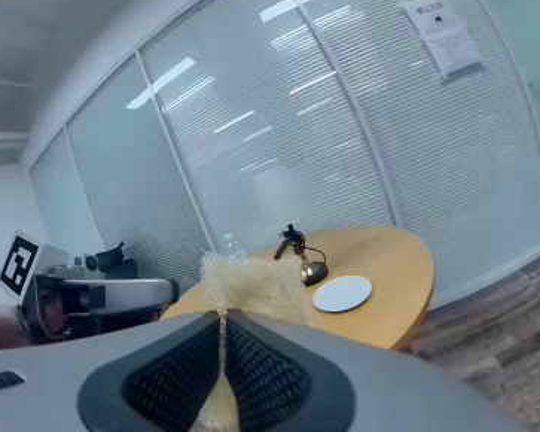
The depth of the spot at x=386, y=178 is forty-seven inches.
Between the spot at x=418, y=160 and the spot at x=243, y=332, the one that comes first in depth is the spot at x=243, y=332.
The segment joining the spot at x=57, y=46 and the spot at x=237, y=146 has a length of ninety-eight inches.
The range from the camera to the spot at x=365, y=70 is forty-two inches.
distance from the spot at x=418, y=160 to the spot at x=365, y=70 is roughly twenty-two inches
